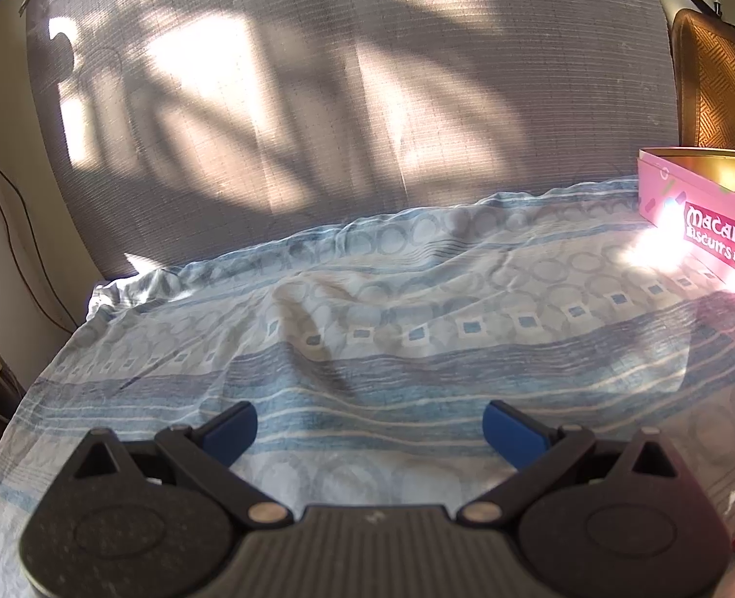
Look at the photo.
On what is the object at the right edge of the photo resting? On the patterned cloth
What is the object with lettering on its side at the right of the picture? It is an open pink biscuit container.
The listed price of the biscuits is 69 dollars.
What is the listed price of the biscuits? 69 dollars
closer to camera: the grey upholstered backrest located at (367, 107) or the point at (212, 439)? The point at (212, 439).
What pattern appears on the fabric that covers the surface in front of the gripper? The fabric has blue and grey stripes, rows of small squares and faint circles.
